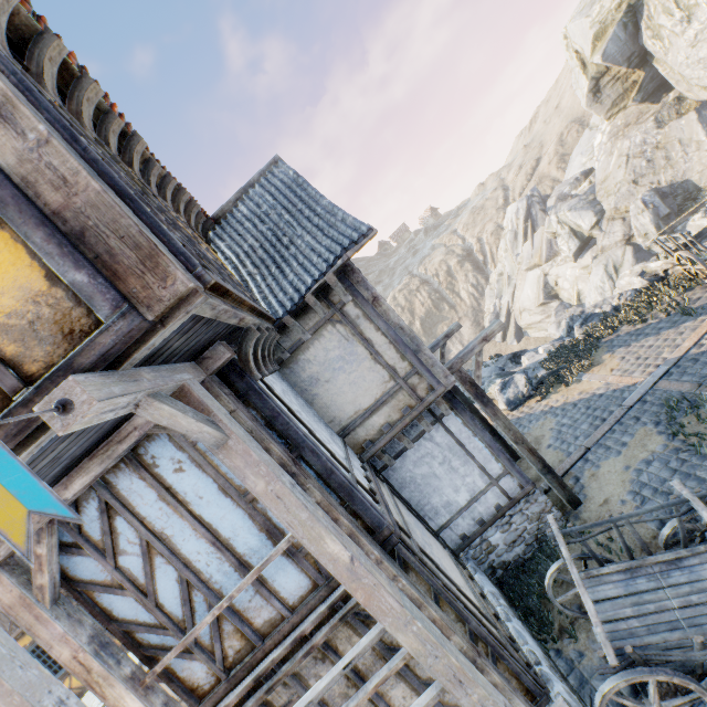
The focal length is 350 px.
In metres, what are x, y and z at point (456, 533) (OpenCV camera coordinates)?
(2.17, 3.77, 7.42)

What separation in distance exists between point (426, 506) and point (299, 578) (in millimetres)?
3923

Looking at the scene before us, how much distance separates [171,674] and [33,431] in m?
3.65

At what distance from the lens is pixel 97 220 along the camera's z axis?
209 cm

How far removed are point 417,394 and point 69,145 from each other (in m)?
5.66

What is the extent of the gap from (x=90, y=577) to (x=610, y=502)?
28.3 feet

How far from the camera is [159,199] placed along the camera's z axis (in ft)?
15.6

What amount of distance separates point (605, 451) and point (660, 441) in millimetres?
1055

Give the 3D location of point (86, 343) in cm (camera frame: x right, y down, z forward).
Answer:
(-155, -6, 205)

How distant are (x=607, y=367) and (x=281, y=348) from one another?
9.74m

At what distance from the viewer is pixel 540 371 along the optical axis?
1241 centimetres

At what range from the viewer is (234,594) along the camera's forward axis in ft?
12.4

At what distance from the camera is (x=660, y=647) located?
4.31 metres

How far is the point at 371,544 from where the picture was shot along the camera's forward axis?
153 inches

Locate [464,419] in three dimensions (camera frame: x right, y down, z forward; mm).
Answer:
(2263, 1340, 7207)

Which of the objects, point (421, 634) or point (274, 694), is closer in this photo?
point (421, 634)

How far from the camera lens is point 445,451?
7.29 m

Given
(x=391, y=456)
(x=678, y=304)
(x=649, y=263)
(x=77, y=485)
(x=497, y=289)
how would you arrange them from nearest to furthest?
(x=77, y=485) → (x=391, y=456) → (x=678, y=304) → (x=649, y=263) → (x=497, y=289)

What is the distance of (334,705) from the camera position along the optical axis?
4.19 metres

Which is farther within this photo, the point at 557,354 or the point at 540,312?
the point at 540,312

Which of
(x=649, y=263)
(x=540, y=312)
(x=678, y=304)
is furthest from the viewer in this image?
(x=540, y=312)

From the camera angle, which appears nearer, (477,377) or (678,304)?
(477,377)

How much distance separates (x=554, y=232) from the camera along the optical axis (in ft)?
114
